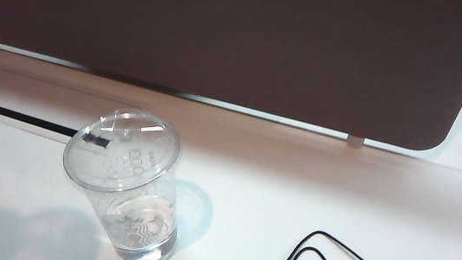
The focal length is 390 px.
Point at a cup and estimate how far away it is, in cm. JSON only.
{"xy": [120, 158], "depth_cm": 32.5}
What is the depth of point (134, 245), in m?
0.377
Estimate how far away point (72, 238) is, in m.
0.439
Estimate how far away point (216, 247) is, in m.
0.434
